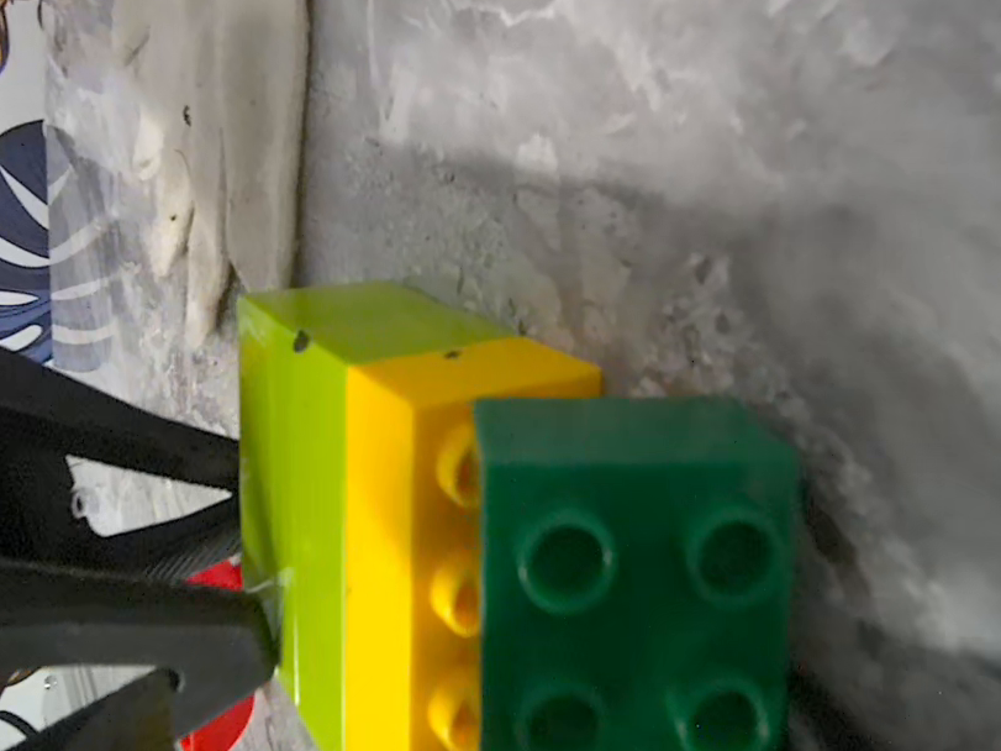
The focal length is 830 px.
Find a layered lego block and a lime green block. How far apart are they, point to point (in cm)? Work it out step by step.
Layered lego block: at (638, 494), depth ≈ 7.9 cm
Lime green block: at (284, 504), depth ≈ 13.5 cm
Difference in the image plane ≈ 4.9 cm
Depth difference = 13.5 − 7.9 = 5.6 cm
Straight-line distance = √(difference in the image plane² + depth difference²) = √(4.9² + 5.6²) = 7.4 cm
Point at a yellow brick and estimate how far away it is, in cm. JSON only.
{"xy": [407, 397], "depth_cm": 9.6}
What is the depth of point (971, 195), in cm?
7.2
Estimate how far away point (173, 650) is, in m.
0.14
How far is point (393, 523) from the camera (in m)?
0.10
